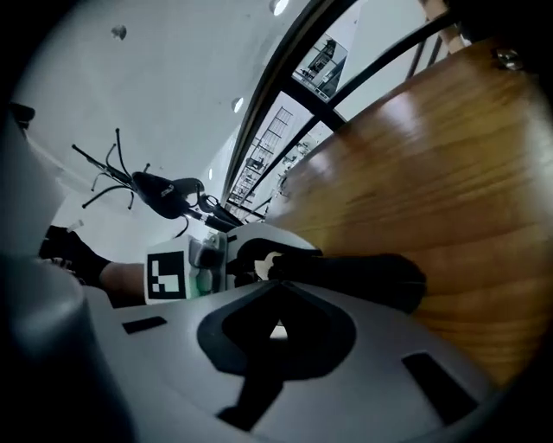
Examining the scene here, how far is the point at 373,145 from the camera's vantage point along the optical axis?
0.668 feet

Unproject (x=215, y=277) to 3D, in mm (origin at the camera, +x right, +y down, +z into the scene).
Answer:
(-74, 68, 132)

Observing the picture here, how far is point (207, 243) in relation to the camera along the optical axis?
0.467 ft

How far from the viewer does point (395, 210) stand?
0.137 metres

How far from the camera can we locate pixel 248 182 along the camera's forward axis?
5.751 meters

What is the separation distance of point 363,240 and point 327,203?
0.120 metres

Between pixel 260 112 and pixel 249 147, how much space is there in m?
0.229

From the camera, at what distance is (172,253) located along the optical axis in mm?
118

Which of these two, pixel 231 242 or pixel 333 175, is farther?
pixel 333 175

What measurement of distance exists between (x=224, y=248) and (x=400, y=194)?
0.783 ft

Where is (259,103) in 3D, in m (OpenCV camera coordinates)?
(-0.076, -0.417, 0.385)

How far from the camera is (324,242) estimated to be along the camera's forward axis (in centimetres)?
22.8

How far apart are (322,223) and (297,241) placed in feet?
0.427

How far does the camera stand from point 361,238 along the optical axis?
16.8cm

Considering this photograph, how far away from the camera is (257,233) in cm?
15.1

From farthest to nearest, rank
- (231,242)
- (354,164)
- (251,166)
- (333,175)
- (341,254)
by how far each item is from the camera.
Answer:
(251,166), (333,175), (354,164), (341,254), (231,242)

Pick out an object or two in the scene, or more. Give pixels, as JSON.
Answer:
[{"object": "glasses case", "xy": [371, 279]}]

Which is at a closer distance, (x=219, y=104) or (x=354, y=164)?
(x=354, y=164)
